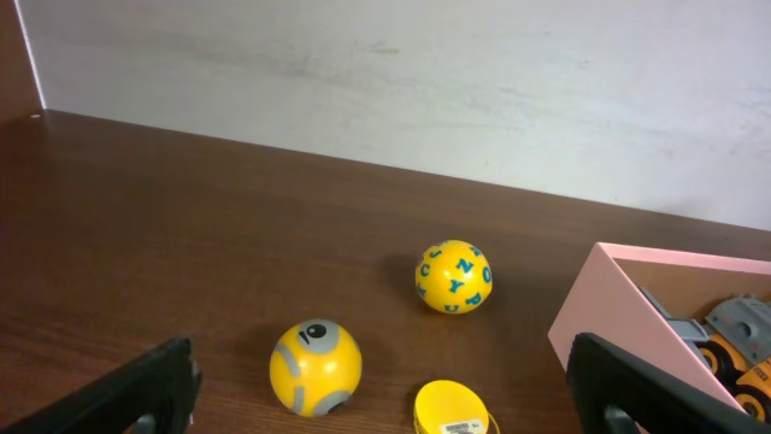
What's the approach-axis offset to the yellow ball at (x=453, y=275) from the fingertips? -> Looks like 195 millimetres.
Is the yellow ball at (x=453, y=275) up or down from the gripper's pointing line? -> You'd move down.
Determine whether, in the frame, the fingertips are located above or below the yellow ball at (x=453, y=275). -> In the frame, the fingertips are below the yellow ball at (x=453, y=275).
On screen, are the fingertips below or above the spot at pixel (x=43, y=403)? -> In the 2D image, the fingertips are above the spot at pixel (x=43, y=403).
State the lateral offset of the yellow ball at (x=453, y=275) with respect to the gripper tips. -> Probably 54 millimetres right.
